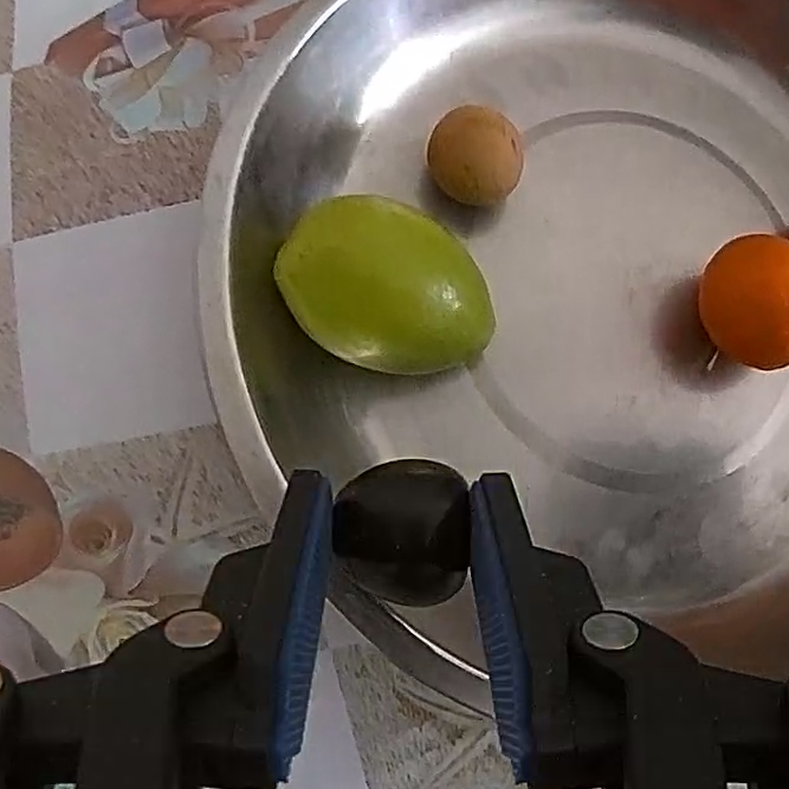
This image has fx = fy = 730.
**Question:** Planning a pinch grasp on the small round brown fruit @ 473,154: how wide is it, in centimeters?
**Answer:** 2.6 centimeters

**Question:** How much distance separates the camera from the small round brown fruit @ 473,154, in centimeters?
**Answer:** 18.4 centimeters

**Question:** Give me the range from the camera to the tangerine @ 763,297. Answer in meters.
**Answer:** 0.169 meters

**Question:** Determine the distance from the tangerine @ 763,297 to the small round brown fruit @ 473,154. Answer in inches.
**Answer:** 3.3 inches

